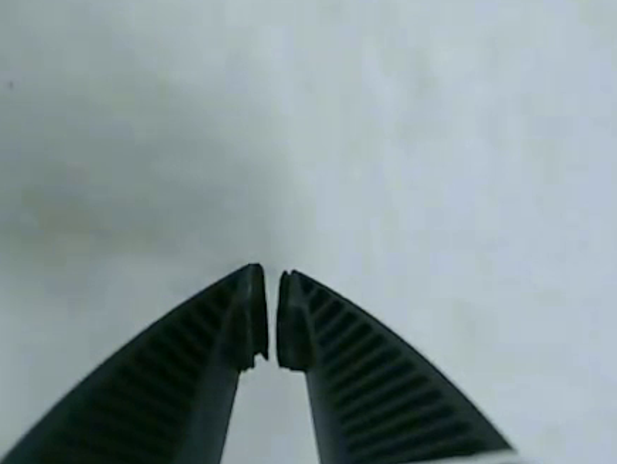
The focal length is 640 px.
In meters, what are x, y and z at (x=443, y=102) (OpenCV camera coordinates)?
(0.024, -0.024, 0.117)

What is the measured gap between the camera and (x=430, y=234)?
0.132m

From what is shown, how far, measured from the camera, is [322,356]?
10.3 cm

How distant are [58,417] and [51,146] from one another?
0.058 metres

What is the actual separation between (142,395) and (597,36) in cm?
9.6

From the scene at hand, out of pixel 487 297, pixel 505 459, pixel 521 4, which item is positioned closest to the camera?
pixel 505 459

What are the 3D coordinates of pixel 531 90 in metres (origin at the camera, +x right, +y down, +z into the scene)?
(0.040, -0.026, 0.116)

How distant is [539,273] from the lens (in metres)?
0.138

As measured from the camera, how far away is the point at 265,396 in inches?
6.37

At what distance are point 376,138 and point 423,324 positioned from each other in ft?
0.152

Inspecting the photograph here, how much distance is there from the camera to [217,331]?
108mm

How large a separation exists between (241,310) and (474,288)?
0.174ft

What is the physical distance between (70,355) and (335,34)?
0.096 metres

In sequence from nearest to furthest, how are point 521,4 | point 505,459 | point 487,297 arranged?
1. point 505,459
2. point 521,4
3. point 487,297

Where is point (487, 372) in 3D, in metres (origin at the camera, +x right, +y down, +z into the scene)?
(0.041, 0.032, 0.153)

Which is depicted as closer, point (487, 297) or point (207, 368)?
point (207, 368)

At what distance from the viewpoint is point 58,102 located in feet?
0.397

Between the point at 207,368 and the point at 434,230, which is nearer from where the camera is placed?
the point at 207,368

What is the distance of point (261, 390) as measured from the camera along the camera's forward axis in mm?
161

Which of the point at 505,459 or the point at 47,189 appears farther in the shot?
the point at 47,189

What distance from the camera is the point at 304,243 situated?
0.438 feet

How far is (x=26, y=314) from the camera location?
0.146m

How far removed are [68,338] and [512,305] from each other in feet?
0.328
